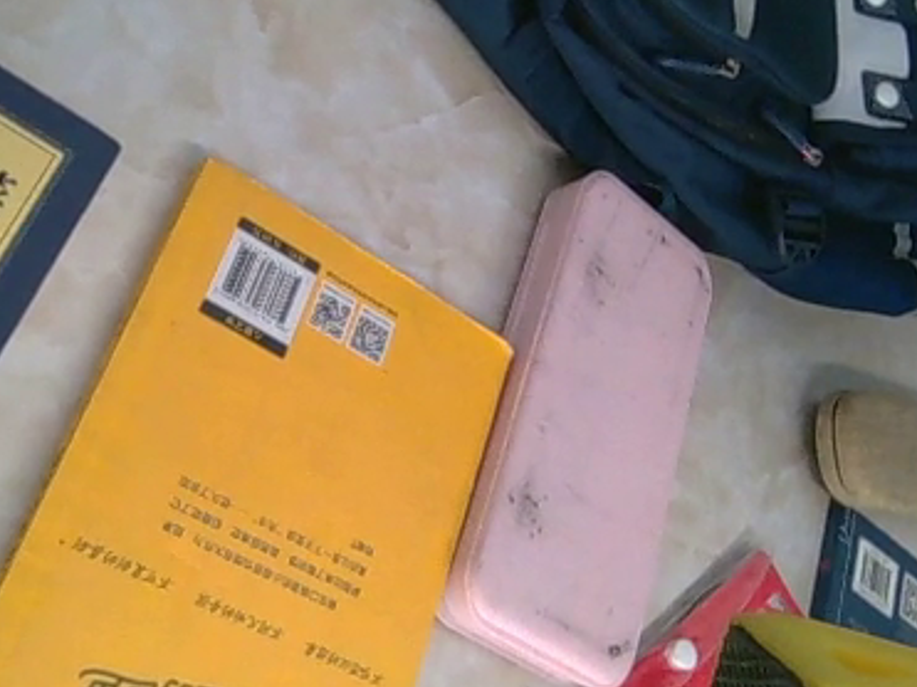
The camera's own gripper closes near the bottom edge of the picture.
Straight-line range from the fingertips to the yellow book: 22.0 centimeters.
